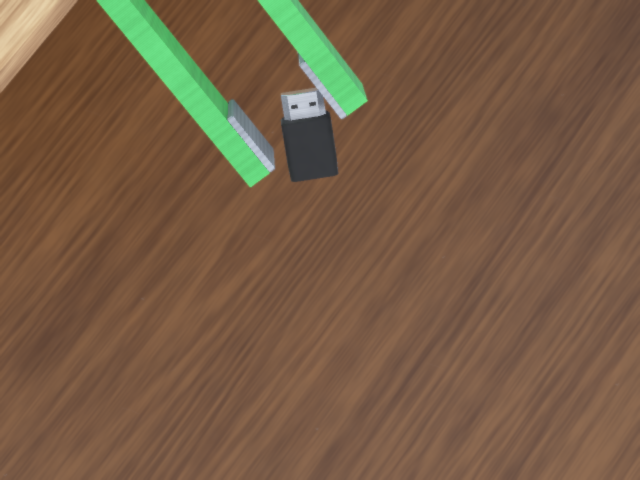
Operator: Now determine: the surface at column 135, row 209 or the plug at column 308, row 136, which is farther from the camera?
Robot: The surface at column 135, row 209, it's more distant.
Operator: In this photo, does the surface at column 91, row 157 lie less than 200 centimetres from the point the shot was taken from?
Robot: Yes.
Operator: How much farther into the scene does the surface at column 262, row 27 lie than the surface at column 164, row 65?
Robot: Estimated 103.8 centimetres.
